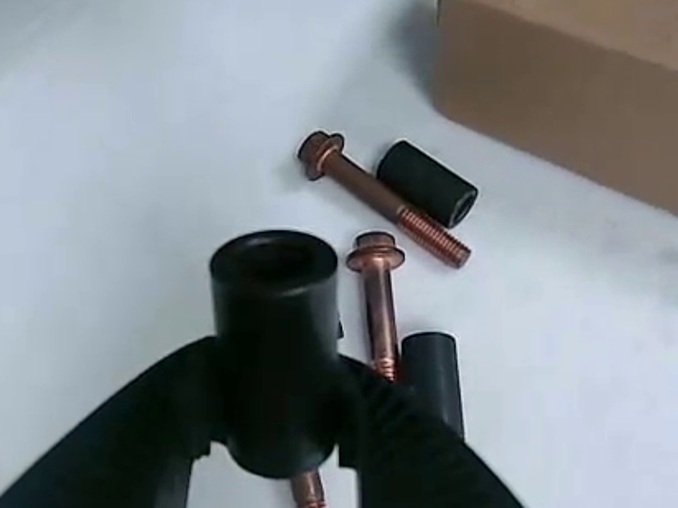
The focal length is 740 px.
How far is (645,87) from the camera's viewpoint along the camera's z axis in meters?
0.233

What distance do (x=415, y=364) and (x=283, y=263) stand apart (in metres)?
0.129

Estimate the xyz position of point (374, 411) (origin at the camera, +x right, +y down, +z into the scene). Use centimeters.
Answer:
(0.6, 2.5, 11.7)

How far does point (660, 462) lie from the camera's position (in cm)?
23.3

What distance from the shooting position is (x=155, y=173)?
0.983ft

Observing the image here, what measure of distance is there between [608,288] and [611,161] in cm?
4.6

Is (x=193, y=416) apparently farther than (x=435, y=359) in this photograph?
No

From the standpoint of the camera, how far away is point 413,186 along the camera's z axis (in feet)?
0.893

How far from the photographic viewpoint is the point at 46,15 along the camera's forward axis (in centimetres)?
34.5

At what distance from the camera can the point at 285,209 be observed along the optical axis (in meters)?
0.286

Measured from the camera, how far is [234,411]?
0.124m

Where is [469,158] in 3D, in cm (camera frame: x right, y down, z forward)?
(5.0, -3.7, 29.0)

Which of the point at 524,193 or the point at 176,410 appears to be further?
the point at 524,193

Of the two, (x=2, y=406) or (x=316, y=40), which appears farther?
(x=316, y=40)

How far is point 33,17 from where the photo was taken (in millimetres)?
345

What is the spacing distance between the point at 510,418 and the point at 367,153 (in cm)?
11.5

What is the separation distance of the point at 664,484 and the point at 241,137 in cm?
19.7
